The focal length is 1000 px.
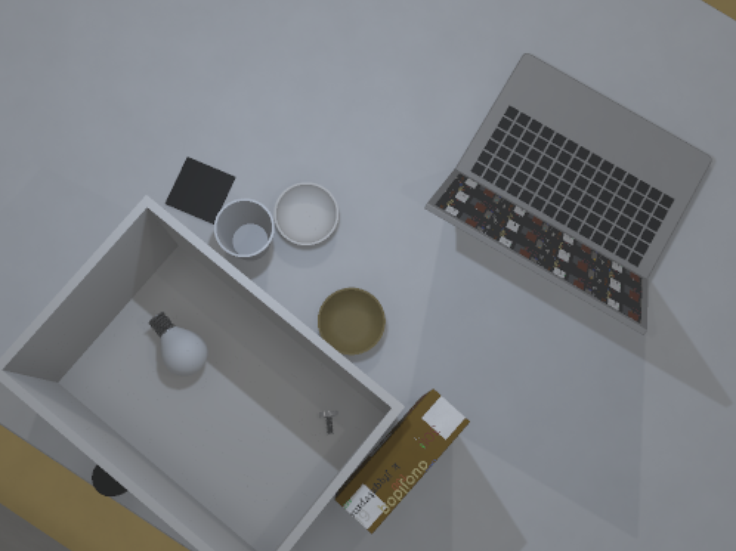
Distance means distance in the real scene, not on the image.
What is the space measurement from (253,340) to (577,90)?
1.865ft

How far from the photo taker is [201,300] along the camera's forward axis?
134.0 cm

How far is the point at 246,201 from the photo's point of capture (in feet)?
4.203

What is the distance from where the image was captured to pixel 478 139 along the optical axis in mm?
1377

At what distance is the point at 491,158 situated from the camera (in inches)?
54.05

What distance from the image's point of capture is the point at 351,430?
1314 millimetres

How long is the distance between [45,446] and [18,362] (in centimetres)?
21.5

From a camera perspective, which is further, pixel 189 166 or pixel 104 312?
pixel 189 166

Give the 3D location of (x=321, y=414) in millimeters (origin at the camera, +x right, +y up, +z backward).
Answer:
(-61, -181, -1298)

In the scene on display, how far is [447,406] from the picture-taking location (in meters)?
1.133

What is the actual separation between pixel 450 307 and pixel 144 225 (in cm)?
42.6

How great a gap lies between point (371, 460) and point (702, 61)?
0.761 metres

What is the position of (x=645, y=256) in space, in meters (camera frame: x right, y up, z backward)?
(0.379, 0.026, -1.354)

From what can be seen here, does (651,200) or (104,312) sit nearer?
(104,312)

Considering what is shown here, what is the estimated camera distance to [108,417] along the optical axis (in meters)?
1.311

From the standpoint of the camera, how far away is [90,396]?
4.313 feet
